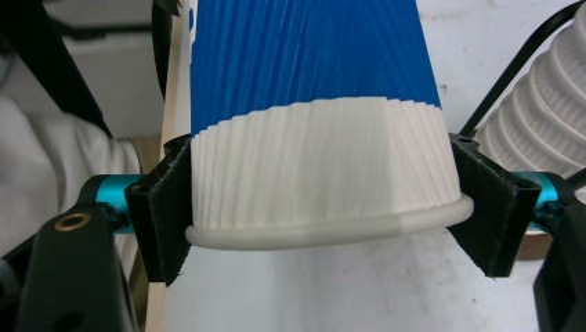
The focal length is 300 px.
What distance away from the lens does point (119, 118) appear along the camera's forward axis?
3.552ft

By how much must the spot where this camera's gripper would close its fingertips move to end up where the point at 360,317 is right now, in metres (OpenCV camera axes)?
(0.033, 0.088, 0.075)

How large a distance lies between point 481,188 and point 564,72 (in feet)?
0.341

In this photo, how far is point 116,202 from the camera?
0.079 m

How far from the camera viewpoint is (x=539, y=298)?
68mm

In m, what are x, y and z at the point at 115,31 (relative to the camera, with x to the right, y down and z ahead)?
(-0.797, -0.603, 1.339)

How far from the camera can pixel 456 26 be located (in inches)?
13.52

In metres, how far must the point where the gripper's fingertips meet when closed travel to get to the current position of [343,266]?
0.113

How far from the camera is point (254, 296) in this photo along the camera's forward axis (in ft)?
0.636

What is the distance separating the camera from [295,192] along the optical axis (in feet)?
0.211

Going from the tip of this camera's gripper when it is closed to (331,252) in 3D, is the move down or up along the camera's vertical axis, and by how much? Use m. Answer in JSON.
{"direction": "down", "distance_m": 0.054}

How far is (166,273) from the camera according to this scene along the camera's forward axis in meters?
0.077

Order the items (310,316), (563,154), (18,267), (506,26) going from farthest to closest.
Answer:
(506,26) > (310,316) > (563,154) > (18,267)

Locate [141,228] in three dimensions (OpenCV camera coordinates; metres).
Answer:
(-0.037, 0.015, 0.072)

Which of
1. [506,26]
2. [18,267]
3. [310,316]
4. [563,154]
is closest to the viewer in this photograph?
[18,267]

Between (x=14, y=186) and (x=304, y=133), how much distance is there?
27.2cm

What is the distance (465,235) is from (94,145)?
360 mm

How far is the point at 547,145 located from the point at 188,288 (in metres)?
0.221

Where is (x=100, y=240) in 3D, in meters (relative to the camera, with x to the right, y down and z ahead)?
(-0.040, 0.015, 0.062)

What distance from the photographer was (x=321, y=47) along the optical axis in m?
0.064

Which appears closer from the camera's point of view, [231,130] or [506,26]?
[231,130]

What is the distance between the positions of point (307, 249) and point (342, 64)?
0.545 ft

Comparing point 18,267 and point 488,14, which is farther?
point 488,14

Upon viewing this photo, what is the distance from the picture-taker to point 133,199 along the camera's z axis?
0.230ft

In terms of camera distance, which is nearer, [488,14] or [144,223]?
[144,223]

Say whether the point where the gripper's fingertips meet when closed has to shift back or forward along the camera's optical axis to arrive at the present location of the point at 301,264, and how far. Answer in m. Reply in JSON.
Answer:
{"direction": "forward", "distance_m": 0.092}

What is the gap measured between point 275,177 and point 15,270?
5.8 centimetres
